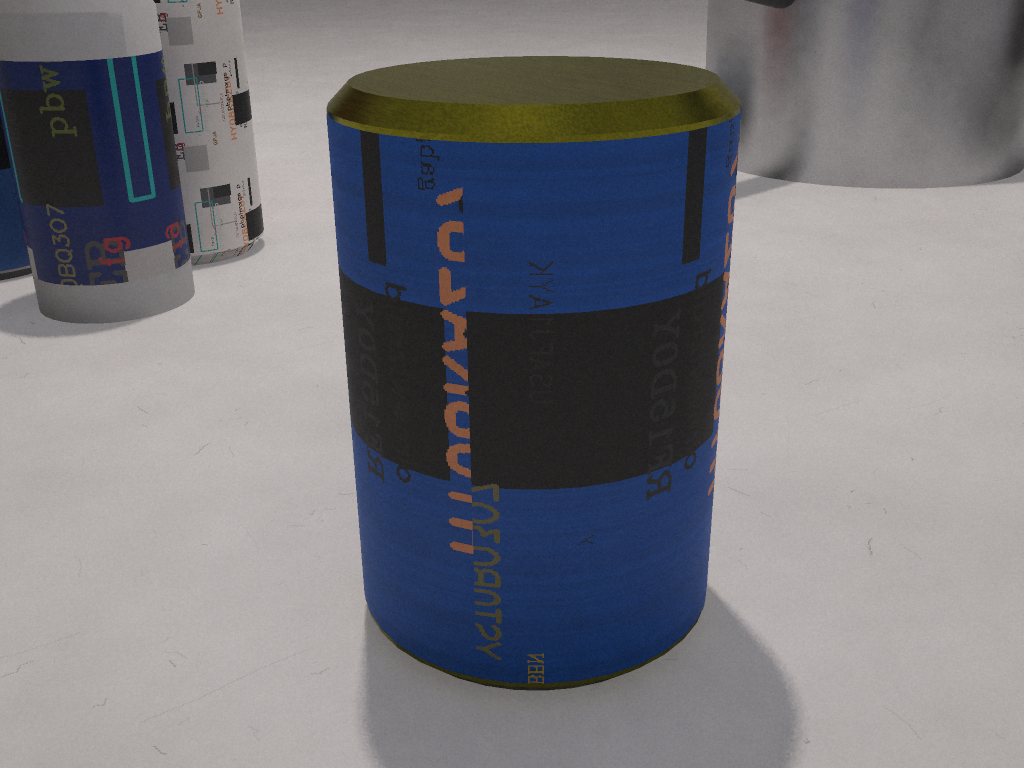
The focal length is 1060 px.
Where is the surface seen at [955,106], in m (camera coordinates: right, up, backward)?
(0.237, 0.149, -0.567)

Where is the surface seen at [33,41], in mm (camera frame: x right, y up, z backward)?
(-161, 116, -357)

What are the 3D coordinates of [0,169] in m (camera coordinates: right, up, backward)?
(-0.209, 0.087, -0.432)

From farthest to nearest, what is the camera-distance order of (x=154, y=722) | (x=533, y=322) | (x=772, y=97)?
(x=772, y=97), (x=154, y=722), (x=533, y=322)

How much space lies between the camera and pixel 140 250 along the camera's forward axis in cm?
39.4

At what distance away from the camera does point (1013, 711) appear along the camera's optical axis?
0.644 ft

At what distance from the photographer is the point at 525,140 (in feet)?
0.518

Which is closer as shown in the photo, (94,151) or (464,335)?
(464,335)

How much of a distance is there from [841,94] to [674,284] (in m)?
0.447

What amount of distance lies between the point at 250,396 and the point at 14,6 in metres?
0.157

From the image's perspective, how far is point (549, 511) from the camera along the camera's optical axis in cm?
18.3

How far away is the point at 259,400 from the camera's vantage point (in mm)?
331

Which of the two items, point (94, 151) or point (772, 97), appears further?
point (772, 97)

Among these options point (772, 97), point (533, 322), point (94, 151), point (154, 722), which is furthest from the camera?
point (772, 97)

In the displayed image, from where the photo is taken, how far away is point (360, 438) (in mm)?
201

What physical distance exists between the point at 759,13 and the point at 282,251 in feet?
0.983

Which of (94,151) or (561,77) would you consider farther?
(94,151)

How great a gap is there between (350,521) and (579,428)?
0.103 metres

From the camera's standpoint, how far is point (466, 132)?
0.523 feet

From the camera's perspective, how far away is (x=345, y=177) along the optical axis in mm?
178

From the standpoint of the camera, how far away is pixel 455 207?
0.164 meters

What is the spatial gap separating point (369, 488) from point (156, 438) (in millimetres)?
130

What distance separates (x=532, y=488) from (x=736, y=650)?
6.4 centimetres
